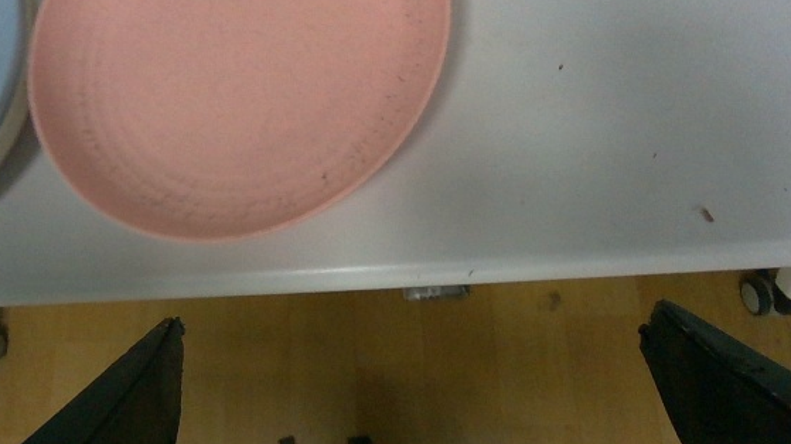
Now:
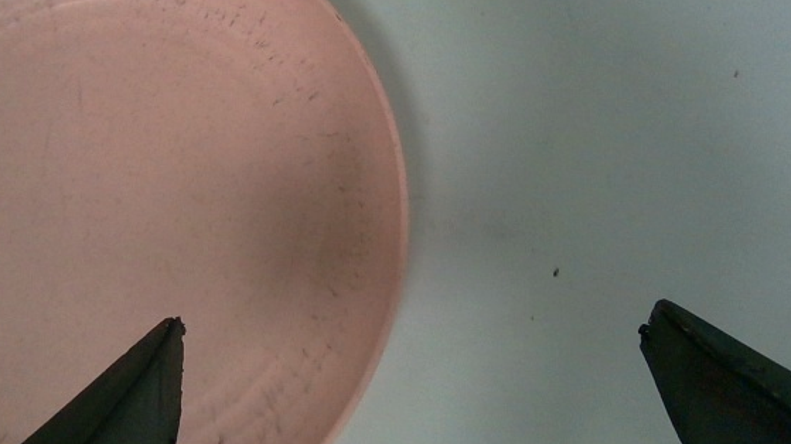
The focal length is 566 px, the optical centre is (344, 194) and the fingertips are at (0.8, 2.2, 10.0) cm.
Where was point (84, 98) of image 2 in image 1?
out of view
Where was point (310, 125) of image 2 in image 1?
out of view
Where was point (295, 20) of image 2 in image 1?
out of view
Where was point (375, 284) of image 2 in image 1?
[429, 69]
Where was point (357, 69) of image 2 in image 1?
out of view
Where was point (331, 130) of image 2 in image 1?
out of view
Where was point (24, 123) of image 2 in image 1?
out of view
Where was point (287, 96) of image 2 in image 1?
out of view
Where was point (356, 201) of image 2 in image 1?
[417, 20]
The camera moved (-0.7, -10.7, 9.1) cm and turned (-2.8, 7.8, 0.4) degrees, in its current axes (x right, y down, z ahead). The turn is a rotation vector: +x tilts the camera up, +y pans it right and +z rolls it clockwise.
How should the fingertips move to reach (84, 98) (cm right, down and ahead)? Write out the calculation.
In image 1: out of view, so can't triangulate
Depth by eye ≈ 22.4 cm
Right of the camera = (x − centre x) × depth ÷ focal length = (84 − 344) × 22.4 ÷ 566 = -10.3 cm
Down from the camera = (y − centre y) × depth ÷ focal length = (98 − 194) × 22.4 ÷ 566 = -3.8 cm
Offset = (right, down, depth) − fingertips = (-10.3, -3.8, 22.4) − (0.8, 2.2, 10.0) = (-11.1, -6.0, 12.4) cm
Between the fingers? no
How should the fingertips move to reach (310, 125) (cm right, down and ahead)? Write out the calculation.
In image 1: out of view, so can't triangulate
Depth by eye ≈ 20.9 cm
Right of the camera = (x − centre x) × depth ÷ focal length = (310 − 344) × 20.9 ÷ 566 = -1.3 cm
Down from the camera = (y − centre y) × depth ÷ focal length = (125 − 194) × 20.9 ÷ 566 = -2.5 cm
Offset = (right, down, depth) − fingertips = (-1.3, -2.5, 20.9) − (0.8, 2.2, 10.0) = (-2.1, -4.7, 10.9) cm
Between the fingers? no
